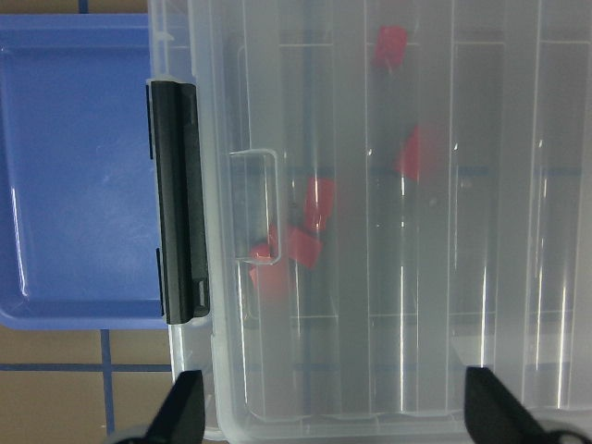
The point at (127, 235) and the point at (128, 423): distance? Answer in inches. 9 inches or so.
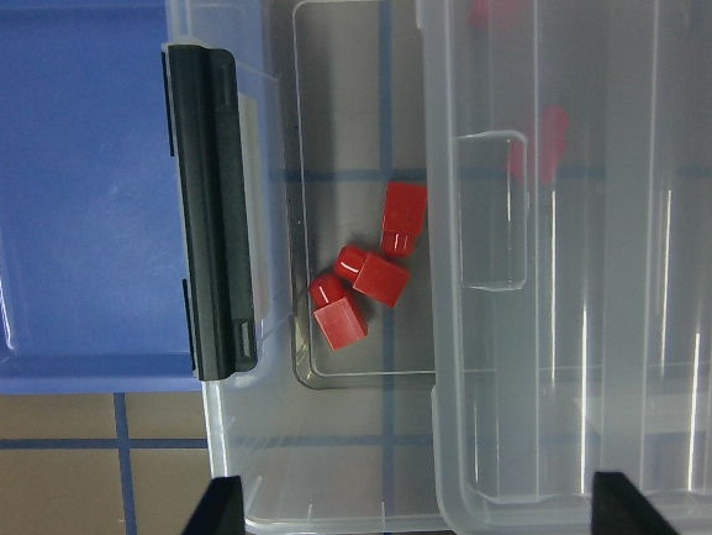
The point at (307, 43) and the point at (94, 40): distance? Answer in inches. 7 inches or so.
